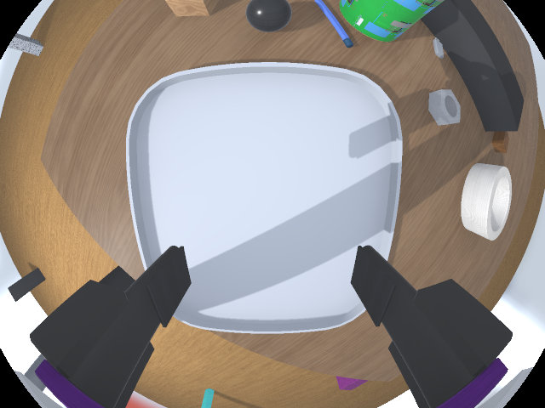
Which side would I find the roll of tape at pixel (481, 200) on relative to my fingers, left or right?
right
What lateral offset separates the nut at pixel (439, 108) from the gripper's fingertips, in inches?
right by 6.9 in
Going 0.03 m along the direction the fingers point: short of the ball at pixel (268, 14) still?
yes
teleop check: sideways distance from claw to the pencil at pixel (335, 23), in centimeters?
right by 6.2 cm
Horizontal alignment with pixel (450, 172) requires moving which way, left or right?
right
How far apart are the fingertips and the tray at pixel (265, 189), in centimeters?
8.6 cm
